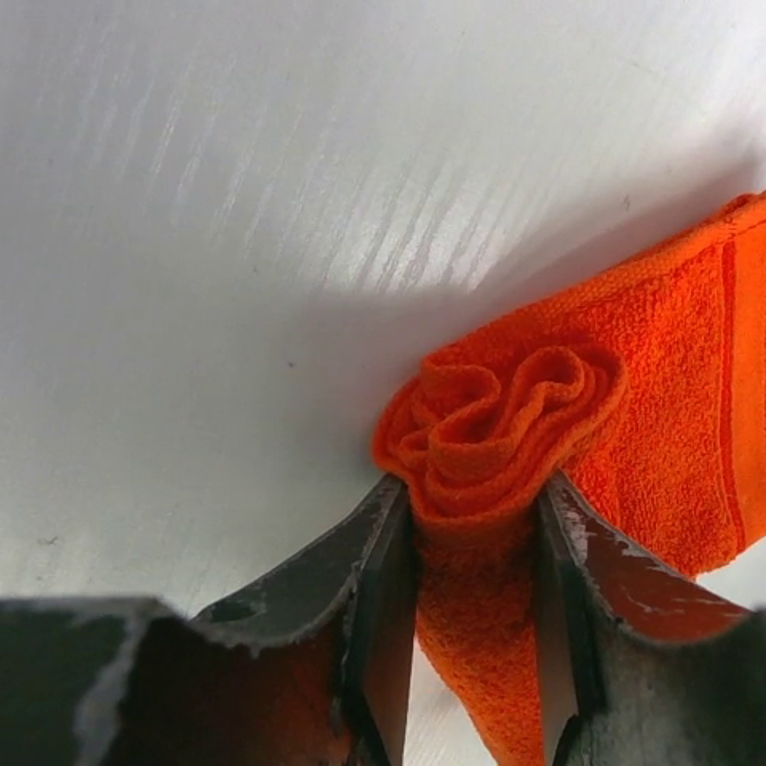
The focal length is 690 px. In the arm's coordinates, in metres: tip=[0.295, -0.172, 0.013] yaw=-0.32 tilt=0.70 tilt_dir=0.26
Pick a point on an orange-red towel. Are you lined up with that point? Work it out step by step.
Orange-red towel: at (661, 351)
Going straight down, the gripper lands at: (453, 454)
Gap right in the picture ≈ 0.053 m
Gap up in the picture ≈ 0.014 m
Picture right, in the arm's axes = (cos(yaw), sin(yaw)) = (cos(-0.32), sin(-0.32)) = (0.949, -0.315)
Picture up, in the arm's axes = (-sin(yaw), cos(yaw)) = (0.315, 0.949)
Move = gap right × picture right + gap up × picture up = 0.053 × (0.949, -0.315) + 0.014 × (0.315, 0.949) = (0.055, -0.003) m
Goal = tip + move = (0.295, -0.172) + (0.055, -0.003) = (0.350, -0.175) m
Distance to move = √(0.055² + (-0.003)²) = 0.055 m
Lined up (within 0.02 m)? 0.055 ≥ 0.02, so no
